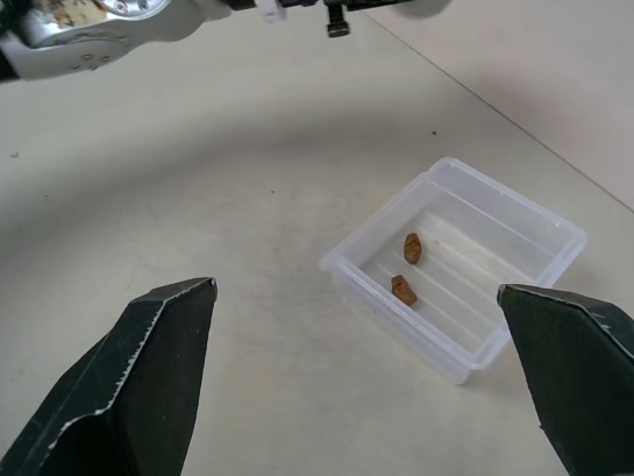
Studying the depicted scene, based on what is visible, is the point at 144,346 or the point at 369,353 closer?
the point at 144,346

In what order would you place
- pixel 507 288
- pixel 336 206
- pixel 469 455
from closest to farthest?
pixel 507 288 < pixel 469 455 < pixel 336 206

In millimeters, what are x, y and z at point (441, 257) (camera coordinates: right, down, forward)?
(78, 12, 287)

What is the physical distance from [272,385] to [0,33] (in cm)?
24.1

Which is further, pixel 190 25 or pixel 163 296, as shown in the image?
pixel 190 25

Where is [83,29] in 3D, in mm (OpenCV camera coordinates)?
(-129, -115, 256)

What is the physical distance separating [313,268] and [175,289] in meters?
0.209

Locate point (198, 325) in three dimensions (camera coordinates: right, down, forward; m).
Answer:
(-0.024, 0.018, 0.093)

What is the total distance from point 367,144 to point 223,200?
11.7 cm

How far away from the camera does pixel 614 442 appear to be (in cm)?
6.7

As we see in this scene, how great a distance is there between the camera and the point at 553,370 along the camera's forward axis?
0.272 feet

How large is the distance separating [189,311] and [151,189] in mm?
279

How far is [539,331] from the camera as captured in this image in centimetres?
8.8

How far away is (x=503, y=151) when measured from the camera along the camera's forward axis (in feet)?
1.139

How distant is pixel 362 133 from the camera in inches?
14.37

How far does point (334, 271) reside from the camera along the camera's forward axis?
0.916 feet

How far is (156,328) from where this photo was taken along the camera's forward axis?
0.071 m

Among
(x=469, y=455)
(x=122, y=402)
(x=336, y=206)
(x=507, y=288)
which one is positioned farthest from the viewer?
(x=336, y=206)

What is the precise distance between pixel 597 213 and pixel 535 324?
10.39 inches

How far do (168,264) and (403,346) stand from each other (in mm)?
159

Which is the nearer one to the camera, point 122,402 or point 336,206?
point 122,402

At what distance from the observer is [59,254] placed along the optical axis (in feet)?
1.023

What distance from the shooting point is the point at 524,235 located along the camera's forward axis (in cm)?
28.6
